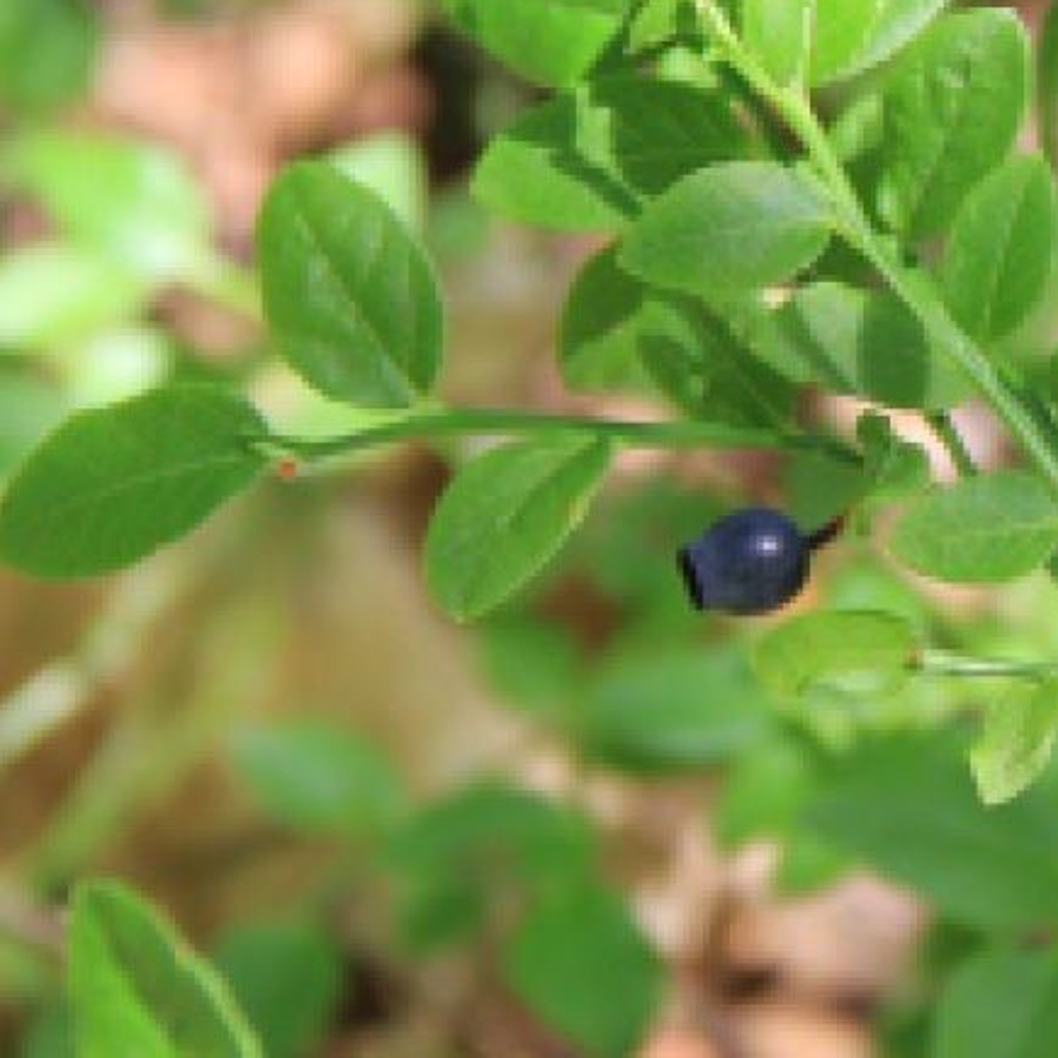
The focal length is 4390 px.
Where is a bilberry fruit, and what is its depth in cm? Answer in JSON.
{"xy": [750, 563], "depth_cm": 27.9}
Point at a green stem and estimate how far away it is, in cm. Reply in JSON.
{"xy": [981, 370], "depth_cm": 27.4}
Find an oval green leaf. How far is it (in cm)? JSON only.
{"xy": [127, 480], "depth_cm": 28.2}
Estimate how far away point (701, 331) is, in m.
0.292
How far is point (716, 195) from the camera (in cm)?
27.1
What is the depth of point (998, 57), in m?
0.279
